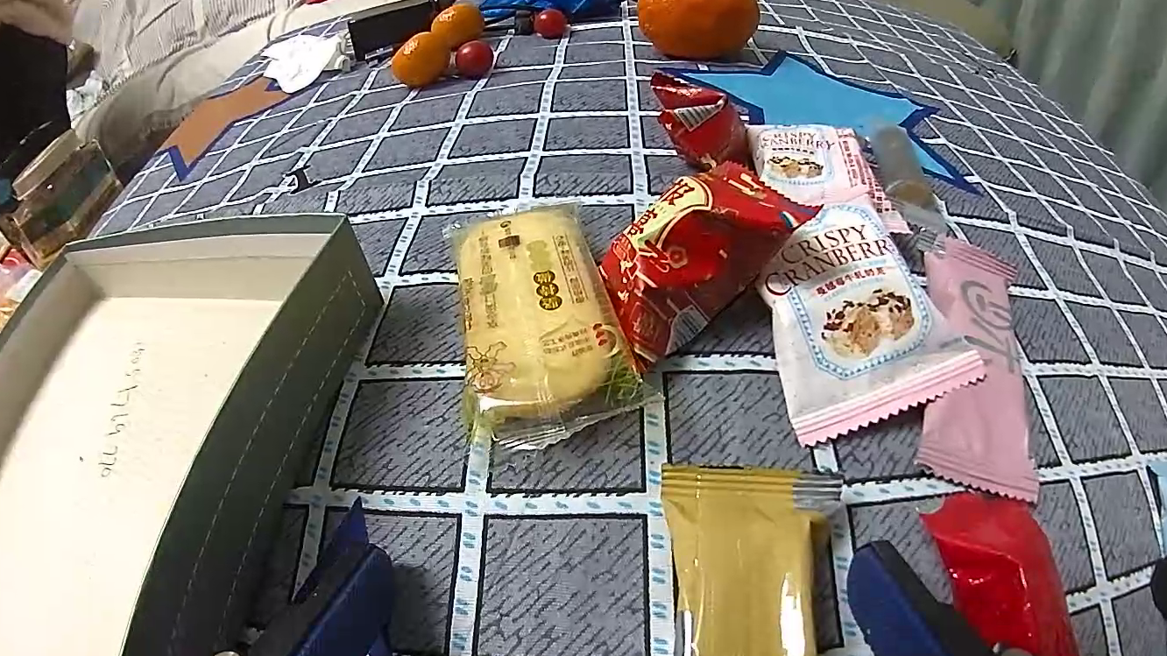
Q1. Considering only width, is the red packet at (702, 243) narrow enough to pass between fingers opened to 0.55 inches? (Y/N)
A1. N

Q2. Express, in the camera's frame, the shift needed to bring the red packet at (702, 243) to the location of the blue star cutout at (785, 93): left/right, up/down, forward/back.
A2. Right: 2.8 inches, up: 5.1 inches and forward: 4.9 inches

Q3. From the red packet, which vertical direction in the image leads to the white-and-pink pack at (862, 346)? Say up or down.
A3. Down

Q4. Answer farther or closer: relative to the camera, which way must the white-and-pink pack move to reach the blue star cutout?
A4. Farther

